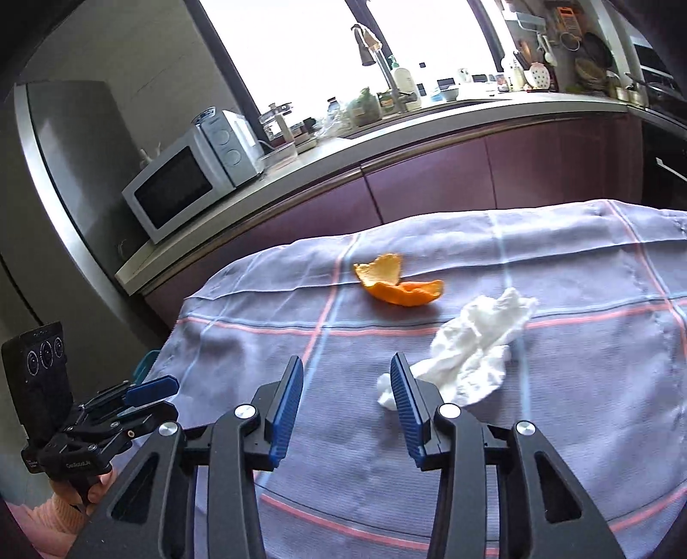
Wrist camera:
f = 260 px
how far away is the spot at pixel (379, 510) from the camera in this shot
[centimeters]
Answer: It's 11.1 centimeters away.
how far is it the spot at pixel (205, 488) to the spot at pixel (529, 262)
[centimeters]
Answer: Approximately 33.2 centimeters.
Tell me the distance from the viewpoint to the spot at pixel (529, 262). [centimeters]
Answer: 19.0 centimeters, roughly.
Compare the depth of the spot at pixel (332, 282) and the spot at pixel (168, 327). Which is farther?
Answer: The spot at pixel (168, 327) is further.
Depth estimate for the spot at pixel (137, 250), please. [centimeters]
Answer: Approximately 68.6 centimeters.
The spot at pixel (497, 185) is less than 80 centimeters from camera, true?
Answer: yes
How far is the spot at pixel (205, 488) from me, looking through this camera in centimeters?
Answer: It's 14.8 centimeters away.
